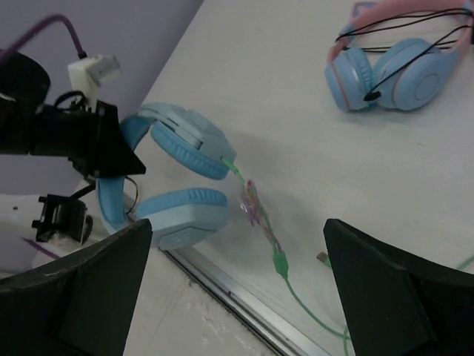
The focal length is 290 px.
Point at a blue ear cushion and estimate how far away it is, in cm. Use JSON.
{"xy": [173, 144], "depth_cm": 32.3}
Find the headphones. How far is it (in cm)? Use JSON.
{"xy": [183, 216], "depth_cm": 30.7}
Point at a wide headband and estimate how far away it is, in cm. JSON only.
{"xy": [366, 12], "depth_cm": 45.2}
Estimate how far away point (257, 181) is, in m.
0.476
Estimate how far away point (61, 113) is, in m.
0.333
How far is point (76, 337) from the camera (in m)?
0.082
